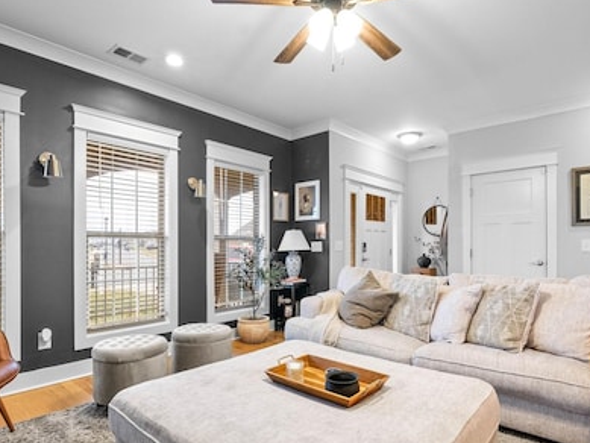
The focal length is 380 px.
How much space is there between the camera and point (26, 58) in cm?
304

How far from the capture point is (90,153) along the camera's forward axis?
338cm

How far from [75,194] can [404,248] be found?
5036mm

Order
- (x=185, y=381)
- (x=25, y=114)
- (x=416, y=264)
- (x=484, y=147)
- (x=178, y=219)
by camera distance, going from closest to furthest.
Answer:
(x=185, y=381) < (x=25, y=114) < (x=178, y=219) < (x=484, y=147) < (x=416, y=264)

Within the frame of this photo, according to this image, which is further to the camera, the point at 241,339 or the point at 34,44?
the point at 241,339

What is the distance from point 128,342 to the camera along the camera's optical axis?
2581mm

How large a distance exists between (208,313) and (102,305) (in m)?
1.12

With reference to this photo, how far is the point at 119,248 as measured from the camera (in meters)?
3.56

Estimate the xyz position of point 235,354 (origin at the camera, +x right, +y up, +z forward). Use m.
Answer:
(-0.59, -1.35, 3.72)

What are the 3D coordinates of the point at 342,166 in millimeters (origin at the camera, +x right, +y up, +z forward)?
(625, 715, 5072)

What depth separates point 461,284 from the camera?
2.88 m

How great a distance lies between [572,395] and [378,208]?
14.2ft

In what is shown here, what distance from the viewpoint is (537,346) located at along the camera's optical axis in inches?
91.2

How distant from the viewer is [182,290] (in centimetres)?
393

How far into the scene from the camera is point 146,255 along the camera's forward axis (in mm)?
3740

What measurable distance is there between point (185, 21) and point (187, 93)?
127 centimetres

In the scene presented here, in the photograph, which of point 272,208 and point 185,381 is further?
point 272,208

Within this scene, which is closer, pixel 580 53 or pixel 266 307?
pixel 580 53

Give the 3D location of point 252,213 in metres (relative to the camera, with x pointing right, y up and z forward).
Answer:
(-0.53, 0.09, 4.78)

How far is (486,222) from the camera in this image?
4.66 metres

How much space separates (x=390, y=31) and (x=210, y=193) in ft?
7.82

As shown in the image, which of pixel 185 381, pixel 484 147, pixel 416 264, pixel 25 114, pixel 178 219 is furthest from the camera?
pixel 416 264

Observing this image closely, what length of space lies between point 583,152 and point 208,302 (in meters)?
4.35
